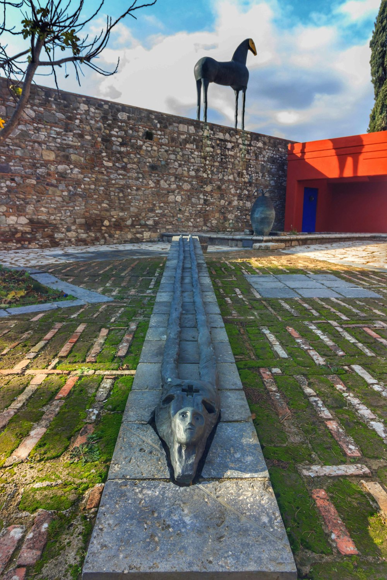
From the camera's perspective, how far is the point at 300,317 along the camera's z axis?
3.77m

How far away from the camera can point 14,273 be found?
552cm

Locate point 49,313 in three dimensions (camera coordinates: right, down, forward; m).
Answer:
(-1.56, 0.25, 3.77)

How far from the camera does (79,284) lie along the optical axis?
5.08 m

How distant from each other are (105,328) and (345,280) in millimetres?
3992

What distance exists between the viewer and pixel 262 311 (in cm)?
397

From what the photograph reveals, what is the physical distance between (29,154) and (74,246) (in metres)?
2.58

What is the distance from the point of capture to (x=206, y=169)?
1263cm

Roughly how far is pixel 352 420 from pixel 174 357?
113 cm

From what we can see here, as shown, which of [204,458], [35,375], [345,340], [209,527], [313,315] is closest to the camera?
[209,527]

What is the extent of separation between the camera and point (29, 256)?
766cm

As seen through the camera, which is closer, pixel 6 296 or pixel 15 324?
pixel 15 324

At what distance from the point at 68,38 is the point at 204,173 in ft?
28.3

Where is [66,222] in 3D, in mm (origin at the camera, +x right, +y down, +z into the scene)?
(-3556, -1906, 9742)

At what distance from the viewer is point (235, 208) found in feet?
44.8

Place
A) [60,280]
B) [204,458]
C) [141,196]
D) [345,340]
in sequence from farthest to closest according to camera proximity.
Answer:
[141,196]
[60,280]
[345,340]
[204,458]

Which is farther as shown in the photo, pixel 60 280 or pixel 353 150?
pixel 353 150

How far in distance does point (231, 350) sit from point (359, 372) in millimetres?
955

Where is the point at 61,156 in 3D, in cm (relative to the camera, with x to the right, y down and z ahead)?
(-360, -363, 946)

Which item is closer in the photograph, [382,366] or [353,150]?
[382,366]

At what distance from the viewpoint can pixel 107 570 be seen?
43.2 inches

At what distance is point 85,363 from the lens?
2648 millimetres

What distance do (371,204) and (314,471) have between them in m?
16.0
